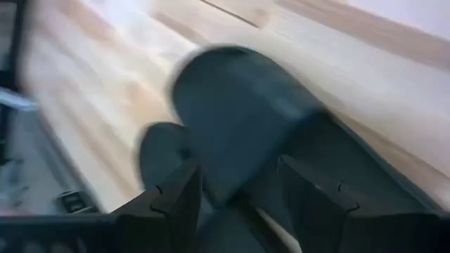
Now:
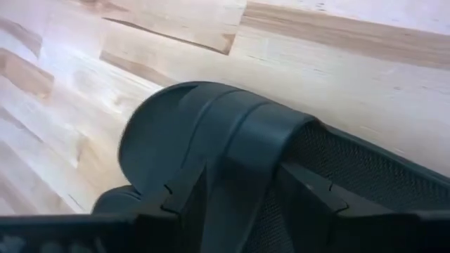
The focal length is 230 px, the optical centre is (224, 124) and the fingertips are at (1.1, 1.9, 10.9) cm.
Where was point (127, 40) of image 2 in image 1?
[178, 4]
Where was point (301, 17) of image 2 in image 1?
[327, 5]
